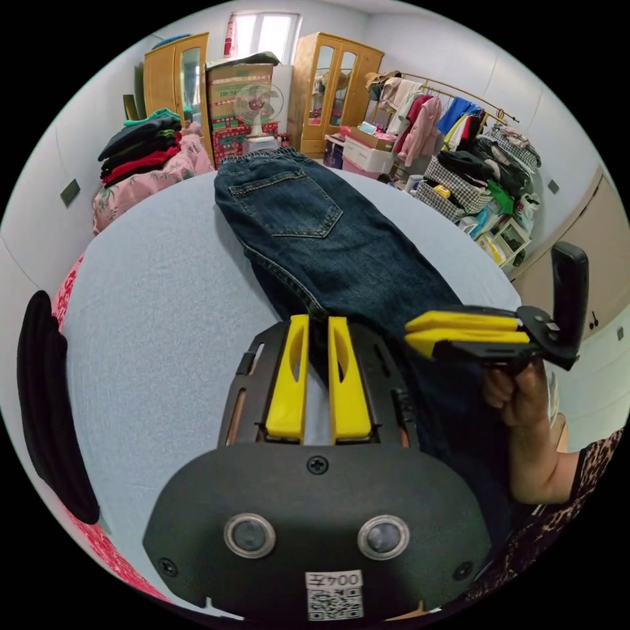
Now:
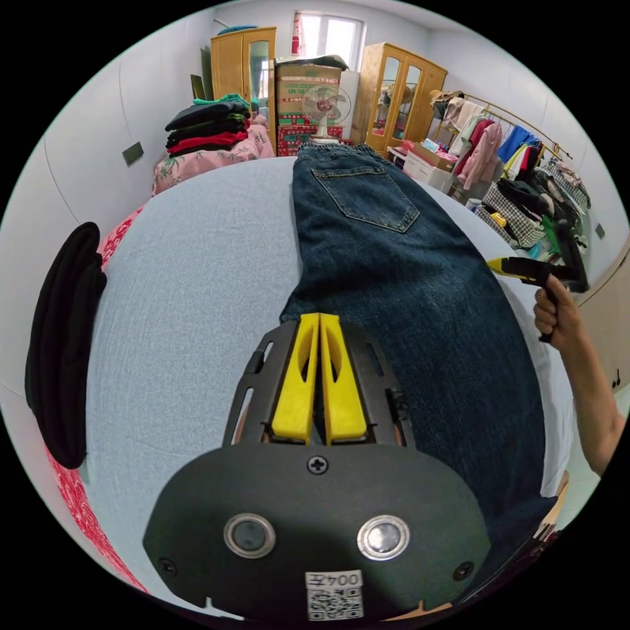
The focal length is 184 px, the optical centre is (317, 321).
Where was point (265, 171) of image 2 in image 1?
[190, 194]
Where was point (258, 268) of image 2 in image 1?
[189, 308]
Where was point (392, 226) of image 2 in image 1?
[311, 233]
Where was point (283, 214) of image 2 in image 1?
[207, 243]
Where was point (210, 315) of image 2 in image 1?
[158, 362]
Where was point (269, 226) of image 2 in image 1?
[194, 259]
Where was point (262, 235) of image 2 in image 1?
[189, 270]
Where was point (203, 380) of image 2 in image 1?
[166, 422]
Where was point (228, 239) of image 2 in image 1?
[160, 281]
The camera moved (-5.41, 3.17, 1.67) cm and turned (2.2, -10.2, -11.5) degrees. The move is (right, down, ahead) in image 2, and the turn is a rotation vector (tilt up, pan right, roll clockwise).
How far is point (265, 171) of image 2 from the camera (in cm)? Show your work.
Same point in image 1: (190, 194)
Lens distortion: too large to triangulate
Depth by eye ~ 38.5 cm
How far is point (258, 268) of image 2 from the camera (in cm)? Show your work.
Same point in image 1: (189, 308)
Lens distortion: too large to triangulate
Depth by eye ~ 24.6 cm
